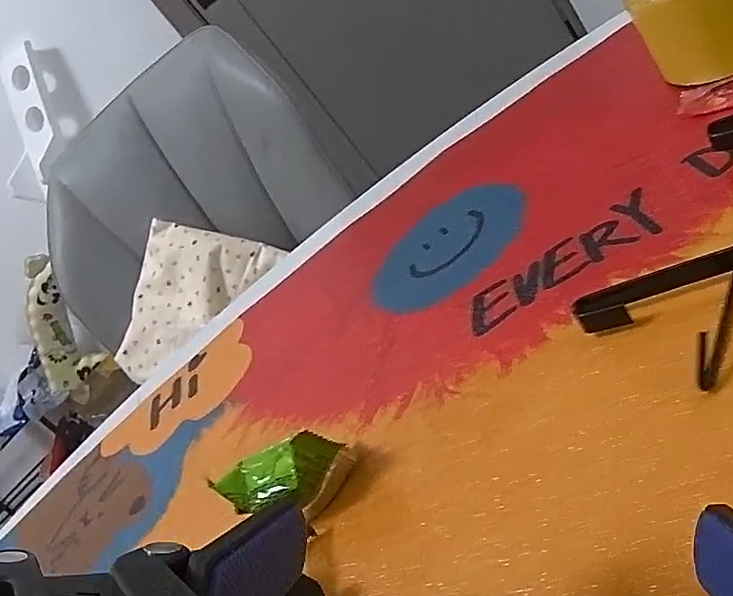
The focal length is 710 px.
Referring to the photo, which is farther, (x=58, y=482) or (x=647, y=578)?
(x=58, y=482)

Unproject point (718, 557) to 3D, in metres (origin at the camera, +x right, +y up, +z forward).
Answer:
(0.063, -0.047, 0.111)

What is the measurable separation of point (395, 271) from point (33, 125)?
1.654 m

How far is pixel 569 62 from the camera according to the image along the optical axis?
1.477 ft

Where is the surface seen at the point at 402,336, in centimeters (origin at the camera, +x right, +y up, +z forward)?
(1.7, -1.9, 34.0)

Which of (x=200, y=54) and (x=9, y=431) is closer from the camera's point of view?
(x=200, y=54)

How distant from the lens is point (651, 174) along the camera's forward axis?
303mm

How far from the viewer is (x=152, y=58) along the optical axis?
1755mm

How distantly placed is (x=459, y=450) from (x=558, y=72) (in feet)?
0.970

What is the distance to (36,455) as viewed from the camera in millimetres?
2217

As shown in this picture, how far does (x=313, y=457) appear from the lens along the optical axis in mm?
274

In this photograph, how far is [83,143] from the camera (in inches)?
41.18

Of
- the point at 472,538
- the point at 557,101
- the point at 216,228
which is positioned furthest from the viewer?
the point at 216,228

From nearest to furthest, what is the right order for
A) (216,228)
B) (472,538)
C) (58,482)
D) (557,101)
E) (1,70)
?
(472,538) → (557,101) → (58,482) → (216,228) → (1,70)

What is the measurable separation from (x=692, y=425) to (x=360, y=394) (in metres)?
0.166

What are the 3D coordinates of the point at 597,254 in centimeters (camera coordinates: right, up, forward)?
(9.6, 1.9, 28.8)

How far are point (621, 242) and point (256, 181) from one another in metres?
0.778

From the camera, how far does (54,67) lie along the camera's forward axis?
1.707 meters

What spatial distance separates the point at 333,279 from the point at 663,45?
0.235 m

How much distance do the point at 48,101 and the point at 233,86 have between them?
104.7cm

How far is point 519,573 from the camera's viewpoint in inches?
8.01

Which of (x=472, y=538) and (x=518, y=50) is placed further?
(x=518, y=50)

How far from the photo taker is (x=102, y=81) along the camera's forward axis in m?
1.751
